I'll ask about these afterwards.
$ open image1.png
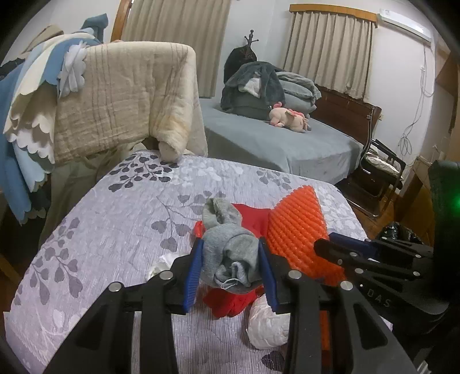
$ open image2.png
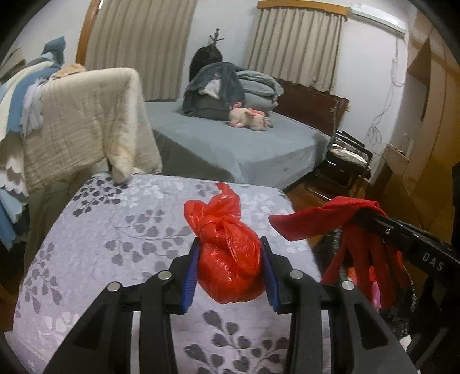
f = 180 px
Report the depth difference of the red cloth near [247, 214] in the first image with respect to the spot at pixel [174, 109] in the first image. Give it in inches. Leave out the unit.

-3.4

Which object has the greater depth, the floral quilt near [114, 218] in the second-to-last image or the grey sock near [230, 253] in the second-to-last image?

floral quilt

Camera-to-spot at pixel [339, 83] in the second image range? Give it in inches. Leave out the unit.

65.2

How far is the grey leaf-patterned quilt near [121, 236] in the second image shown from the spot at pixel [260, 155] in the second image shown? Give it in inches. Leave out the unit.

28.5

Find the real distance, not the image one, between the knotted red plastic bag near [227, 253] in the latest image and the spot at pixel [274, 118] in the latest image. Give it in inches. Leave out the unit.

82.5

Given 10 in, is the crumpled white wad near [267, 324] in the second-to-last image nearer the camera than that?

yes

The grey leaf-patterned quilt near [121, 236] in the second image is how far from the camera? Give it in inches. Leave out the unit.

10.9

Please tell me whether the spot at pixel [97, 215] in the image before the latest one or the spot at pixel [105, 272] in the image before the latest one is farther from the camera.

spot at pixel [97, 215] in the image before the latest one

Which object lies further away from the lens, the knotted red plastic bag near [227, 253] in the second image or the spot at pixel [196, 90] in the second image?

spot at pixel [196, 90] in the second image

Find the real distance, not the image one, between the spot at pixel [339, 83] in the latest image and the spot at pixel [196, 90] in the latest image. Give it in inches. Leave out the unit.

75.2

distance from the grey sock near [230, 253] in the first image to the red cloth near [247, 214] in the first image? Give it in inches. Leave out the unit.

6.5

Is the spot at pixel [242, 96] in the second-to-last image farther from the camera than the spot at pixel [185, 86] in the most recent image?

no

